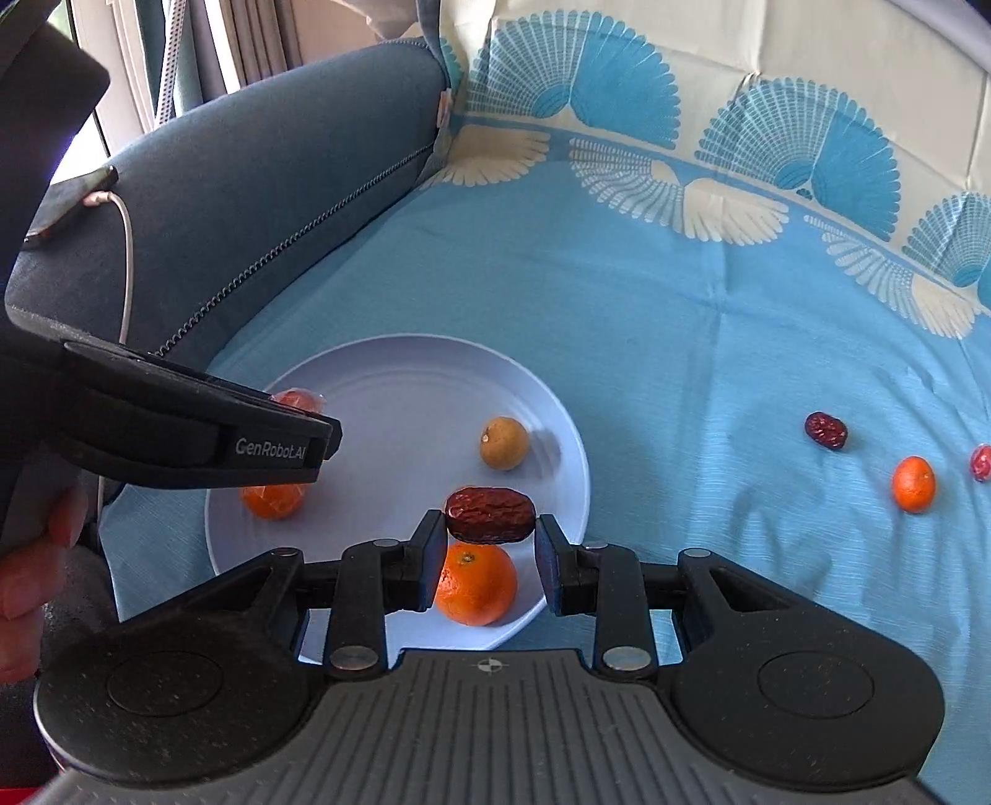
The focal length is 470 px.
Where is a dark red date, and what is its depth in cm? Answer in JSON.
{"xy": [483, 515], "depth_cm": 13.7}
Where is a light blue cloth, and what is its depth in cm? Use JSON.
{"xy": [689, 359], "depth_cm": 30.6}
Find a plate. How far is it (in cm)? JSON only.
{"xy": [410, 400], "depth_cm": 27.2}
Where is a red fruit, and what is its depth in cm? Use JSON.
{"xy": [824, 428], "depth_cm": 24.8}
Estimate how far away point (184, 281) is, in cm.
26.4
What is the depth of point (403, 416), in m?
0.267
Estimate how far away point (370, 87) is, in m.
0.391
